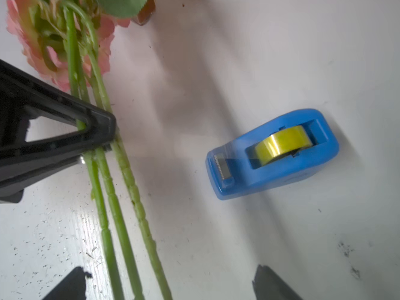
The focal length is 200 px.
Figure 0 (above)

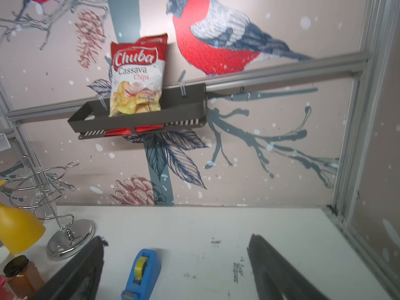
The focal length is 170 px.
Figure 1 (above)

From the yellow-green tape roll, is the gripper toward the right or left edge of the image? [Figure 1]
Right.
